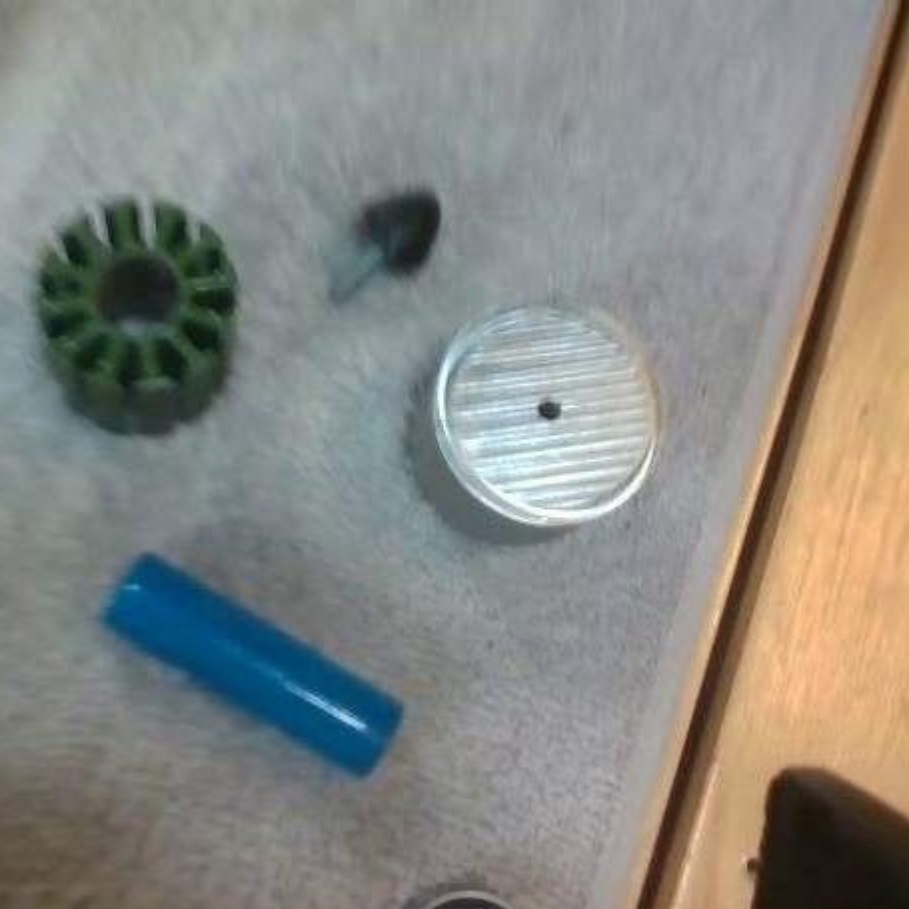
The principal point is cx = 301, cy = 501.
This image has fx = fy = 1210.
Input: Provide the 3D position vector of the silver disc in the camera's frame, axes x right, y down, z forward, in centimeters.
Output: (4.9, -1.8, 24.3)
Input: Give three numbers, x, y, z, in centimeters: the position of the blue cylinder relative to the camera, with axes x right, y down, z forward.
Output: (-0.9, 3.2, 23.5)
